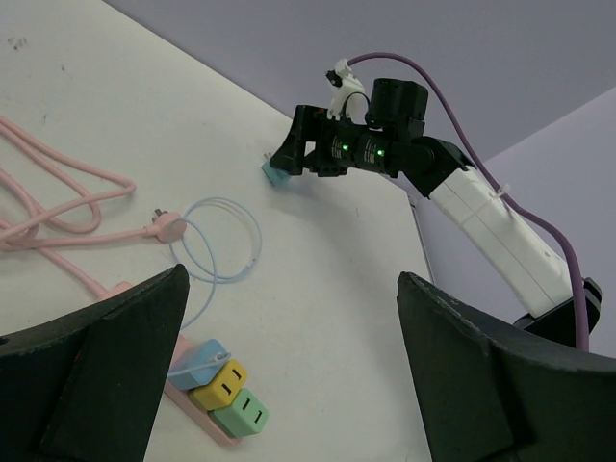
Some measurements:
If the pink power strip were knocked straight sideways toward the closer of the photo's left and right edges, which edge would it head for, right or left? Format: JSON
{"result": "left"}
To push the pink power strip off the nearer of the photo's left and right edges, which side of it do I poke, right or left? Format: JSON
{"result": "right"}
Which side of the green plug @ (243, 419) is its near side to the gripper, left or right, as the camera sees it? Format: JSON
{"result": "right"}
